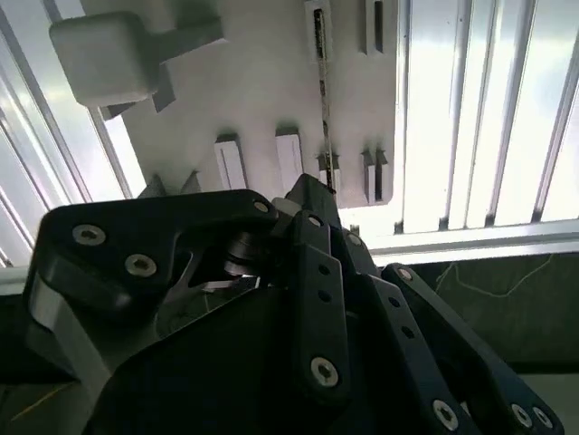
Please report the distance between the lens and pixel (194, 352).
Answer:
Approximately 0.066 metres
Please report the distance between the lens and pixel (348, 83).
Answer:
Approximately 0.256 metres
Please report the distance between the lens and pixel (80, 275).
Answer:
Approximately 0.067 metres
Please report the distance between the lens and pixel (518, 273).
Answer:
Approximately 1.392 metres
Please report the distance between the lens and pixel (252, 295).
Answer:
Approximately 0.086 metres
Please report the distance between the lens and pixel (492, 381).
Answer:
Approximately 0.086 metres
